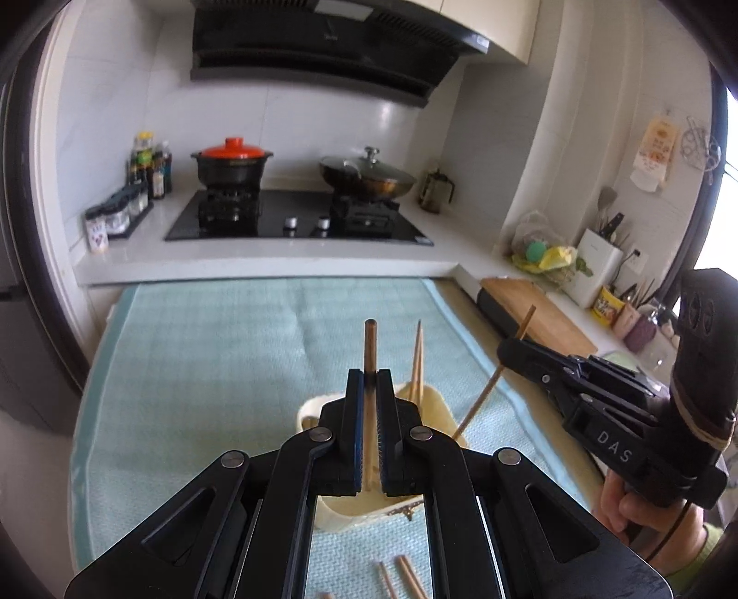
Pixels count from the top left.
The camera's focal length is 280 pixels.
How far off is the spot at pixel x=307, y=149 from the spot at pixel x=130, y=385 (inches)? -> 38.9
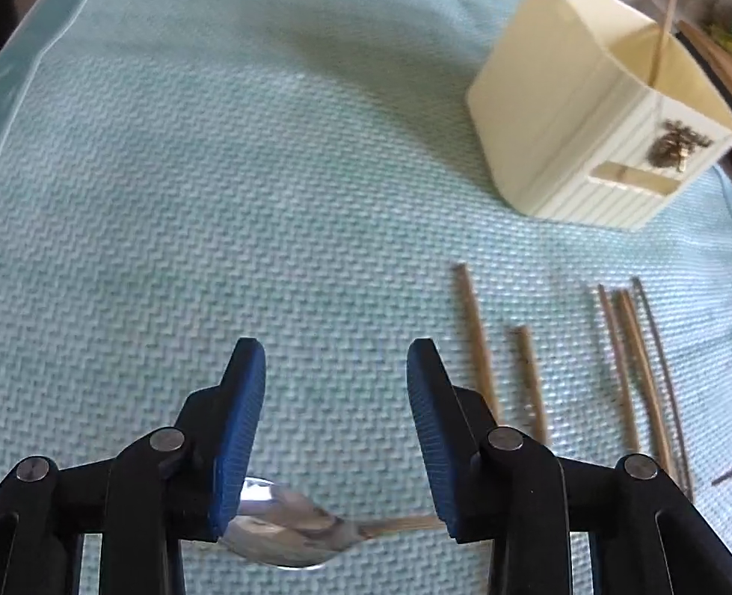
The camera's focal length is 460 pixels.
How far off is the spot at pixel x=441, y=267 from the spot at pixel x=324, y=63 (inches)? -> 6.8
